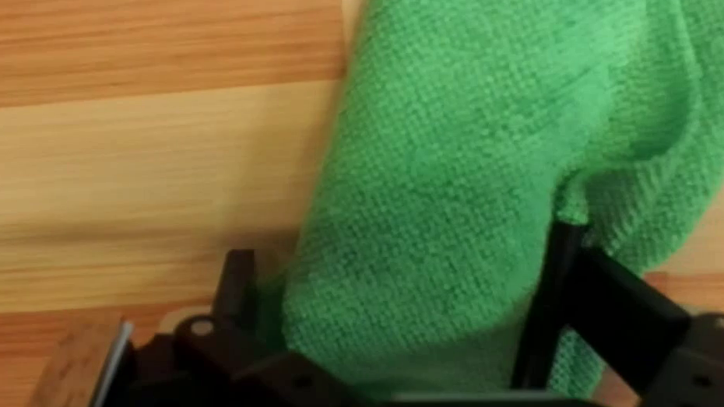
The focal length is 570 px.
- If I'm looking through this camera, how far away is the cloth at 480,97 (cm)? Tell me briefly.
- The cloth at 480,97 appears at a camera distance of 14.7 centimetres.
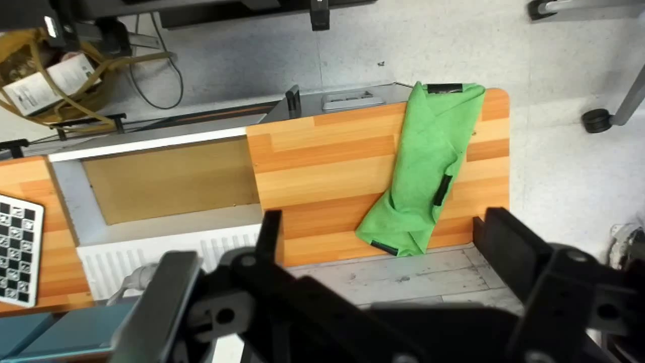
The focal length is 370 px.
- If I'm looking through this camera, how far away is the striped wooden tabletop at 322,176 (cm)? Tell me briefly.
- The striped wooden tabletop at 322,176 appears at a camera distance of 60.1 centimetres.
